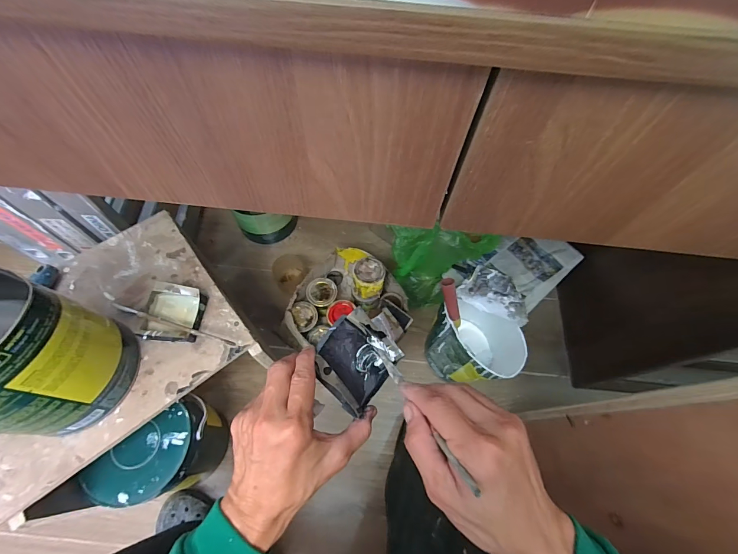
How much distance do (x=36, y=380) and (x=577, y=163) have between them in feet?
1.672

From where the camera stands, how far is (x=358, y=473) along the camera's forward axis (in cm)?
70.8

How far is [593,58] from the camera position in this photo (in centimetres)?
14.9

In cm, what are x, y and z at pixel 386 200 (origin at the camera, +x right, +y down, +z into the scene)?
(1.4, -6.1, 27.0)

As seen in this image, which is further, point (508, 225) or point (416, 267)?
point (416, 267)

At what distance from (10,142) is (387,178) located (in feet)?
0.904

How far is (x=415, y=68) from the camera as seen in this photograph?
17.4cm

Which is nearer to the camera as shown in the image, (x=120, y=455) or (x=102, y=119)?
(x=102, y=119)

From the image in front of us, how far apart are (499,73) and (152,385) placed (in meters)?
0.539

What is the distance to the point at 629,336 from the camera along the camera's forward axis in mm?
712

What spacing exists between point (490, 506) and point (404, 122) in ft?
0.793

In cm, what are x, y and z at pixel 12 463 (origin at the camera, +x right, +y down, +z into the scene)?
(-44.3, 23.2, 42.2)

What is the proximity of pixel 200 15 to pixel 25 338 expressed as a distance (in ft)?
1.112

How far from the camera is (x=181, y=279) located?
0.546m

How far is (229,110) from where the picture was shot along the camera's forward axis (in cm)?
20.5

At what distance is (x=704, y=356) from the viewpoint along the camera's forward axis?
0.569 metres

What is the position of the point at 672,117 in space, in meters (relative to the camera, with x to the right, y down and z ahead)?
(0.163, -0.086, 0.182)

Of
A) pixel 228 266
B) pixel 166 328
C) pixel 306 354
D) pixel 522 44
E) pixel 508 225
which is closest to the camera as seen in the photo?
pixel 522 44

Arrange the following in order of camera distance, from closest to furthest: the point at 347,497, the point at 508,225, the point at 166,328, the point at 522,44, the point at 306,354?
the point at 522,44
the point at 508,225
the point at 306,354
the point at 166,328
the point at 347,497

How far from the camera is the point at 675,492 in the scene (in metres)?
0.354

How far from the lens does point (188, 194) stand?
286 mm

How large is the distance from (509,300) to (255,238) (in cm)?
66.3

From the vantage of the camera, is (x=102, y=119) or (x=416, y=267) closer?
(x=102, y=119)
